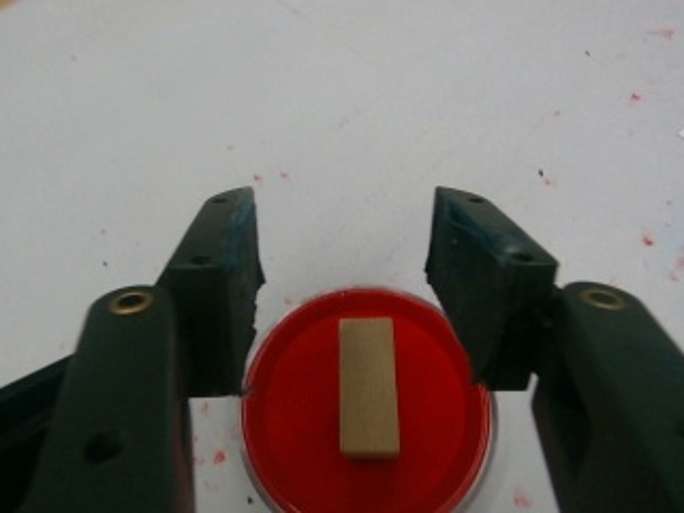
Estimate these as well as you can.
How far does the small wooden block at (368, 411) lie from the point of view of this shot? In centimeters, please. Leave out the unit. 12.7
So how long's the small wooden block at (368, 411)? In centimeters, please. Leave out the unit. 3.8
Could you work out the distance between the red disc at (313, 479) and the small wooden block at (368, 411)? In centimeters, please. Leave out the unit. 2.8
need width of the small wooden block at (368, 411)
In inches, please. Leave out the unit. 0.6
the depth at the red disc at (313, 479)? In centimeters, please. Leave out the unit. 13.5
